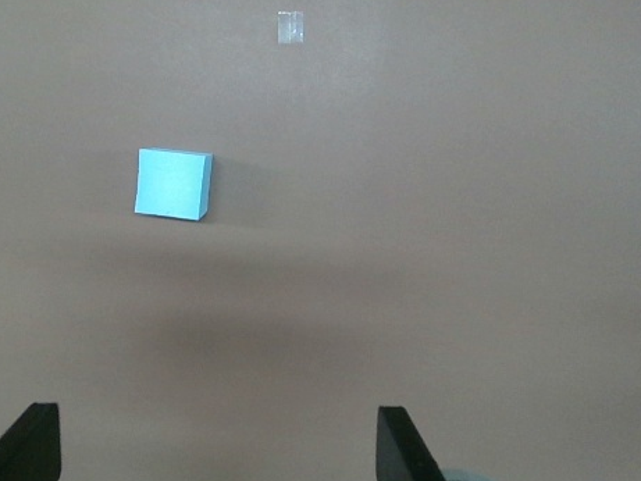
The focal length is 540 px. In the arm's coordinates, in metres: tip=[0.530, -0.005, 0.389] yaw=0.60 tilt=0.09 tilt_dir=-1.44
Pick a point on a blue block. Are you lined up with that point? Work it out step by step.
Blue block: pixel (174, 178)
Where the gripper would land: (260, 208)
Offset right in the image ≈ -0.080 m
Offset up in the image ≈ 0.037 m
Image right, in the arm's axes = (cos(yaw), sin(yaw)) = (cos(0.60), sin(0.60)) = (0.825, 0.565)
Image up, in the arm's axes = (-sin(yaw), cos(yaw)) = (-0.565, 0.825)
Move = offset right × image right + offset up × image up = -0.080 × (0.825, 0.565) + 0.037 × (-0.565, 0.825) = (-0.087, -0.015) m
New position = tip + move = (0.530, -0.005) + (-0.087, -0.015) = (0.443, -0.020) m
Distance to move = √((-0.087)² + (-0.015)²) = 0.088 m
Lined up (within 0.02 m)? 0.088 ≥ 0.02, so no
